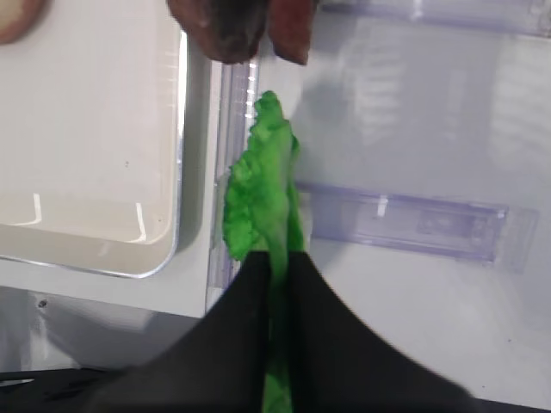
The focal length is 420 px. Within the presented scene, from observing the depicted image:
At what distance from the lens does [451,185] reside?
24.2 cm

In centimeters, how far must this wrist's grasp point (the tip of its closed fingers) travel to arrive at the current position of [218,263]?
15.3

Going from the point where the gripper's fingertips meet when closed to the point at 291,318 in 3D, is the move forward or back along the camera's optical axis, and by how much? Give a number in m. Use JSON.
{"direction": "back", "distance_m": 0.025}

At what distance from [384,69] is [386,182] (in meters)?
0.06

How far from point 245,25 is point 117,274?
15.8cm

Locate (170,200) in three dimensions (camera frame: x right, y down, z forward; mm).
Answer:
(-65, 4, 253)

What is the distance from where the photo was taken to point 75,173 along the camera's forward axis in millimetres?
255

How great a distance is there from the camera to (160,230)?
0.855 ft

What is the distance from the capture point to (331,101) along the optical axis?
234 mm

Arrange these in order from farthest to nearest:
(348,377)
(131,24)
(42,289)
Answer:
(42,289)
(131,24)
(348,377)

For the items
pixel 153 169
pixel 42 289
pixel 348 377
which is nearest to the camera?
pixel 348 377

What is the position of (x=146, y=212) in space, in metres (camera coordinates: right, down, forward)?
(-0.080, 0.012, 0.258)

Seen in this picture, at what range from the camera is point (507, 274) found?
0.838ft

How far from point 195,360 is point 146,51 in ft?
0.66

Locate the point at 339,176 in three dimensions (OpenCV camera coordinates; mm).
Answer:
(36, -10, 246)

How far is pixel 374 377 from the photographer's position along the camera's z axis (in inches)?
2.40

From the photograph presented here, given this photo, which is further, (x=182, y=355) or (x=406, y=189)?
(x=406, y=189)

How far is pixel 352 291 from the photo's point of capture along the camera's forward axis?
269 mm

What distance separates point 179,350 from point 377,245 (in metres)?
0.20

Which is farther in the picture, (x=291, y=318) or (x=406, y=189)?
(x=406, y=189)

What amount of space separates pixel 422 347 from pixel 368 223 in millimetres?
95

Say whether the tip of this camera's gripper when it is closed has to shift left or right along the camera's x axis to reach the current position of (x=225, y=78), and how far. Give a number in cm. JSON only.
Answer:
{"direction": "left", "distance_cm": 2.9}

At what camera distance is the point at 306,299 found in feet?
0.29

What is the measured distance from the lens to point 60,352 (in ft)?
1.90

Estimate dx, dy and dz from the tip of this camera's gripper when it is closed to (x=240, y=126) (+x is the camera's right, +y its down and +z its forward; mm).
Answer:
(-21, -64, 120)

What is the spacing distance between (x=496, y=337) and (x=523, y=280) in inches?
1.67
